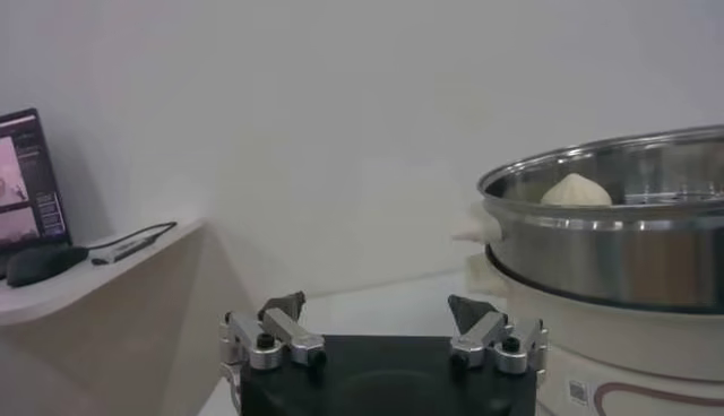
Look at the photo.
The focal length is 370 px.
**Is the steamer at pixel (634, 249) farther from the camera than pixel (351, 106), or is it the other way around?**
Pixel (351, 106).

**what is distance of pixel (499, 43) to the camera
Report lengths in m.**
0.612 m.

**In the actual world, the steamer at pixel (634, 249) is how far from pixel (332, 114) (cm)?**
51.6 cm.

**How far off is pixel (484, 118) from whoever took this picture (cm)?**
63.9 cm.

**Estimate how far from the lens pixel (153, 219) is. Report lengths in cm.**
71.7 cm.

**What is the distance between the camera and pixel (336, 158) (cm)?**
67.2 cm.

